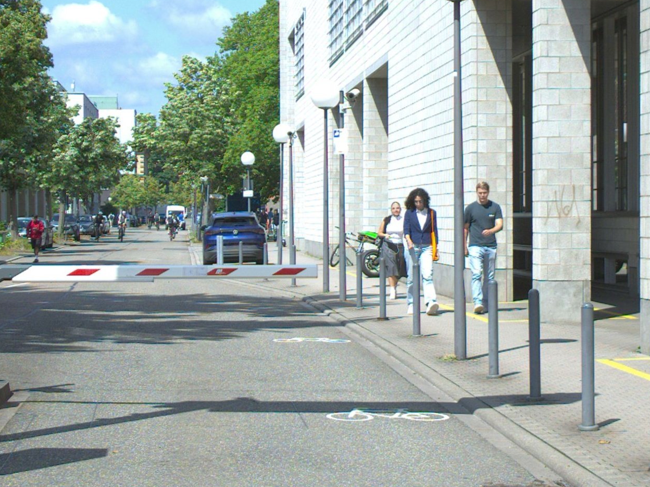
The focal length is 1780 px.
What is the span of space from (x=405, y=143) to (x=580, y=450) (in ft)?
91.2

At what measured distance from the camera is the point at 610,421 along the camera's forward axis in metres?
12.4

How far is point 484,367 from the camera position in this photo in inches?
661

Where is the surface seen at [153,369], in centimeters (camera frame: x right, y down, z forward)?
(-160, 117, 1657)

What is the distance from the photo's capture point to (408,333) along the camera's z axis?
837 inches

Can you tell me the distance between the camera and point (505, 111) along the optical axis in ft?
91.3

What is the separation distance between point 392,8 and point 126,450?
3200 cm

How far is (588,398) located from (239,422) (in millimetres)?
2986

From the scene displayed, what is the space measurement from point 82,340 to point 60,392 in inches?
219

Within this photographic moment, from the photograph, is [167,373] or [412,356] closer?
[167,373]

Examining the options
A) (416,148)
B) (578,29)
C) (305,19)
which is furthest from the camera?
(305,19)

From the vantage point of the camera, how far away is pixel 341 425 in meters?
12.6

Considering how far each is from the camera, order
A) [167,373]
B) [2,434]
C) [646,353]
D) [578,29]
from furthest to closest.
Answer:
[578,29], [646,353], [167,373], [2,434]

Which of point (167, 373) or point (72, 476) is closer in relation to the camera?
point (72, 476)

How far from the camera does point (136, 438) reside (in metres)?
11.7

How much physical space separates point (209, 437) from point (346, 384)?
3.89 metres

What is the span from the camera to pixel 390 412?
1351 cm

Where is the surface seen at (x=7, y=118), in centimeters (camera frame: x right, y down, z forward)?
(-954, -374, 5337)

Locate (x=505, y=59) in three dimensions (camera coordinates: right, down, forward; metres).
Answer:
(2.80, -2.85, 27.80)

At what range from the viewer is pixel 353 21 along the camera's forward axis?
5130 cm

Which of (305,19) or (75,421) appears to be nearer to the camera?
(75,421)

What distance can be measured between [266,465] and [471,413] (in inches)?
118

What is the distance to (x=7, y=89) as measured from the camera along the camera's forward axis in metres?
52.5
